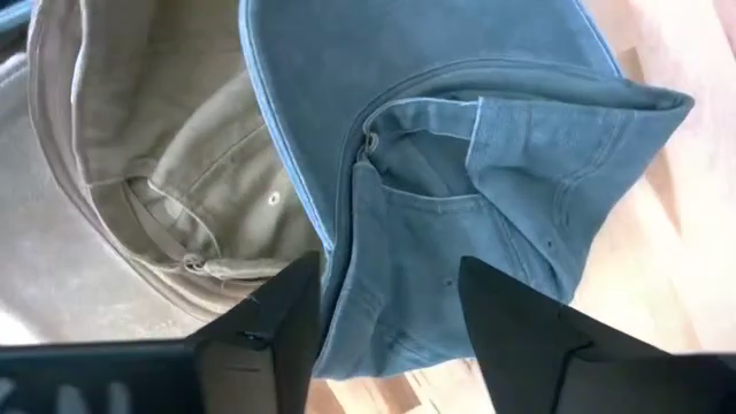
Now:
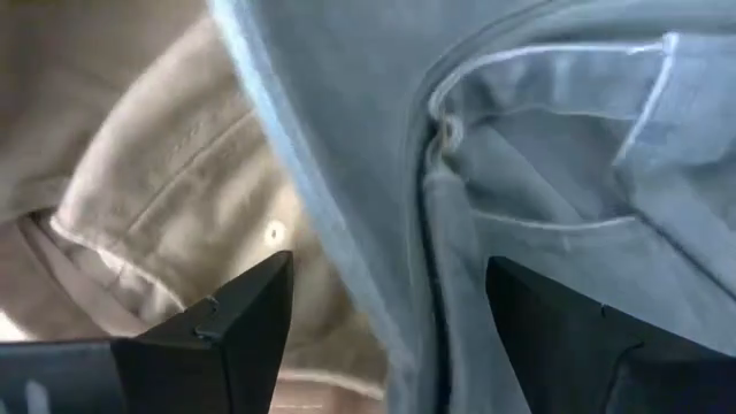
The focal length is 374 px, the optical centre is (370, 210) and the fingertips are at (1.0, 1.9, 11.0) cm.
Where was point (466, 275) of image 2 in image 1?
[371, 216]
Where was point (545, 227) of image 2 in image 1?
[427, 198]
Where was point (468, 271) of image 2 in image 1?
[373, 215]
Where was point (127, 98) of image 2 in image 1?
[195, 114]
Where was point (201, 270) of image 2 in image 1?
[227, 218]
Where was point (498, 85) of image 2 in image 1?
[402, 117]
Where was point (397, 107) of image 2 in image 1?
[347, 127]
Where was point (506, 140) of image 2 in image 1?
[414, 149]
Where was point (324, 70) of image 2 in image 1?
[305, 106]
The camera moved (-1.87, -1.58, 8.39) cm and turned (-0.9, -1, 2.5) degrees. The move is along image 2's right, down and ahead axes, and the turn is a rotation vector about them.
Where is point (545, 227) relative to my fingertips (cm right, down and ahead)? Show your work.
In image 1: (427, 198)
Lens distortion: small
With the camera's turn undone = (427, 198) rotated by (0.9, 1, -2.5) degrees = (433, 189)
Disparity in x = 433 - 545 = -112 px
Pixels from centre = 433 - 370 = 63 px
Depth = (focal length × move right - pixels from centre × move ahead) / disparity = (374 × (-1.87) - 63 × 8.39) / (-112) = (-699.38 - 528.57) / (-112) = -1227.95 / (-112) = 11.0 cm
Right of the camera = (x - centre x) × depth / focal length = (545 - 370) × 11.0 / 374 = 5.1 cm
Down from the camera = (y - centre y) × depth / focal length = (227 - 210) × 11.0 / 374 = 0.5 cm
Offset = (right, down, depth) - fingertips = (5.1, 0.5, 11.0) - (1.0, 1.9, 11.0) = (4.1, -1.4, 0.0) cm
Between the fingers? maybe
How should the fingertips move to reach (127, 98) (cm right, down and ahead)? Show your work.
In image 1: (195, 114)
Lens distortion: small
With the camera's turn undone = (195, 114) rotated by (0.9, 1, -2.5) degrees = (198, 116)
Disparity in x = 198 - 127 = 71 px
Pixels from centre = 198 - 370 = -172 px
Depth = (focal length × move right - pixels from centre × move ahead) / disparity = (374 × (-1.87) - (-172) × 8.39) / 71 = (-699.38 - (-1443.08)) / 71 = 743.7 / 71 = 10.5 cm
Right of the camera ≈ -7.0 cm
Down from the camera ≈ -3.2 cm
Offset = (right, down, depth) - fingertips = (-7.0, -3.2, 10.5) - (1.0, 1.9, 11.0) = (-8.0, -5.1, -0.5) cm
Between the fingers? no
